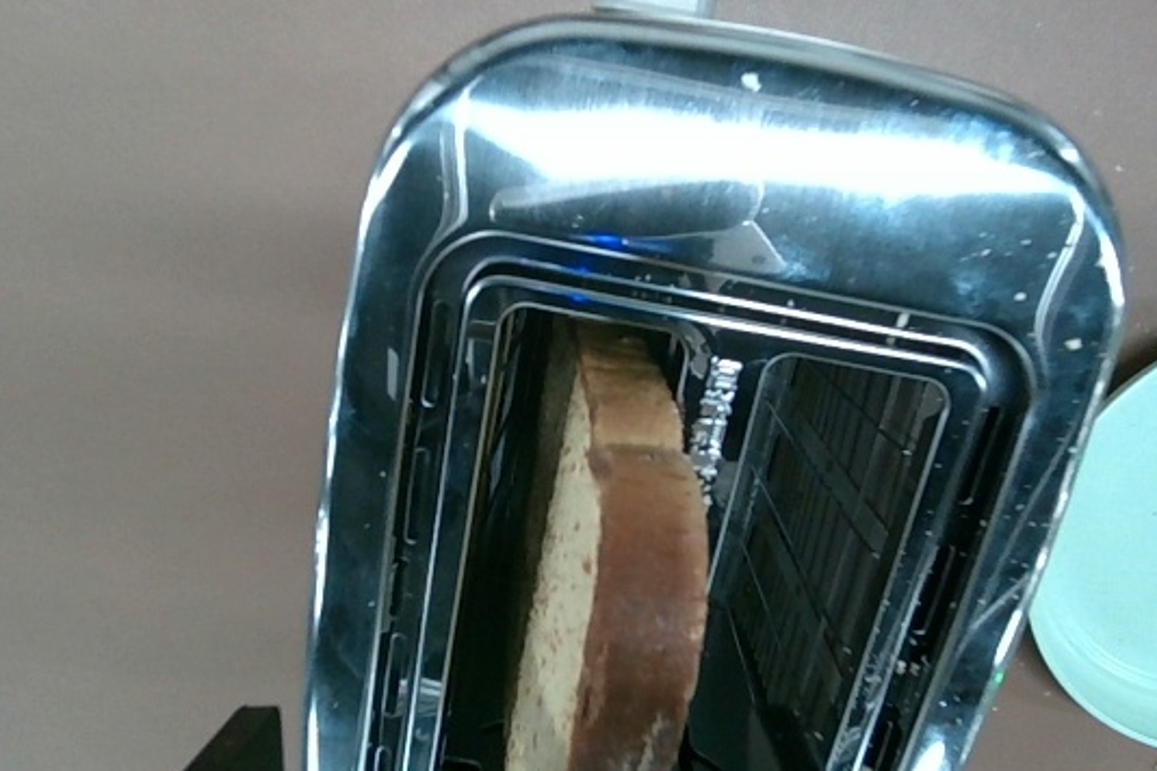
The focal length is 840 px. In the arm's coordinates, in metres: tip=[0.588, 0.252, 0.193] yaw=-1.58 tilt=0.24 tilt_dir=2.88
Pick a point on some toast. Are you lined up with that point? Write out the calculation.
Toast: at (607, 616)
Going straight down, the gripper lands at: (517, 726)
Gap right in the picture ≈ 0.019 m
Gap up in the picture ≈ 0.039 m
Picture right, in the arm's axes = (cos(yaw), sin(yaw)) = (cos(-1.58), sin(-1.58)) = (-0.009, -1.000)
Picture up, in the arm's axes = (-sin(yaw), cos(yaw)) = (1.000, -0.009)
Move = gap right × picture right + gap up × picture up = 0.019 × (-0.009, -1.000) + 0.039 × (1.000, -0.009) = (0.039, -0.019) m
New position = tip + move = (0.588, 0.252) + (0.039, -0.019) = (0.627, 0.233) m
Length of the move = √(0.039² + (-0.019)²) = 0.043 m
Lined up (within 0.02 m)? 0.043 ≥ 0.02, so no
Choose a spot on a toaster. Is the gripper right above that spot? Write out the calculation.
Toaster: at (716, 161)
Going straight down, the gripper lands at: (517, 726)
Gap right in the picture ≈ 0.037 m
Gap up in the picture ≈ 0.104 m
Picture right, in the arm's axes = (cos(yaw), sin(yaw)) = (cos(-1.58), sin(-1.58)) = (-0.009, -1.000)
Picture up, in the arm's axes = (-sin(yaw), cos(yaw)) = (1.000, -0.009)
Move = gap right × picture right + gap up × picture up = 0.037 × (-0.009, -1.000) + 0.104 × (1.000, -0.009) = (0.104, -0.038) m
New position = tip + move = (0.588, 0.252) + (0.104, -0.038) = (0.692, 0.214) m
Length of the move = √(0.104² + (-0.038)²) = 0.111 m
Lined up (within 0.02 m)? 0.111 ≥ 0.02, so no
